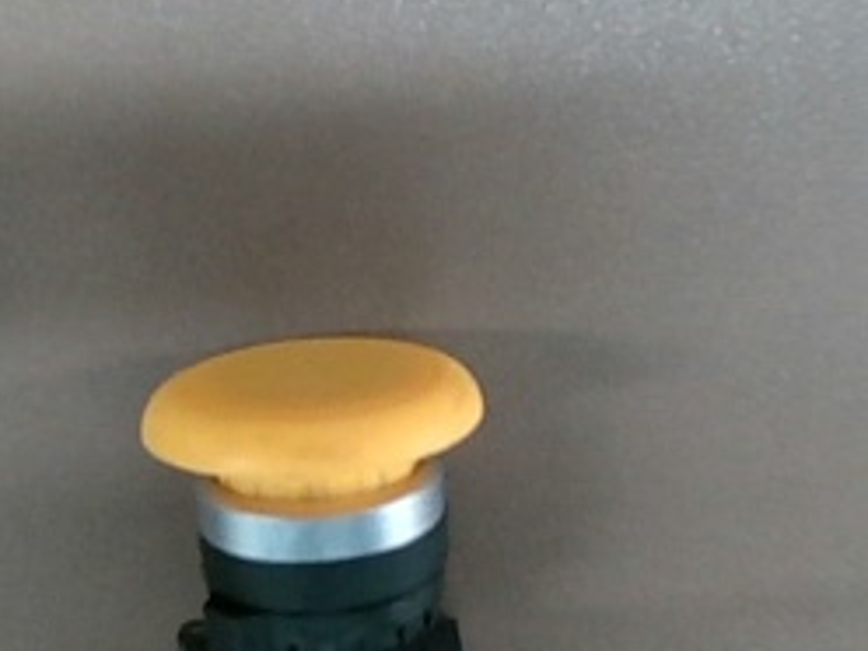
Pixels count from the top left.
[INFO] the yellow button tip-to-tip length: 3.9 centimeters
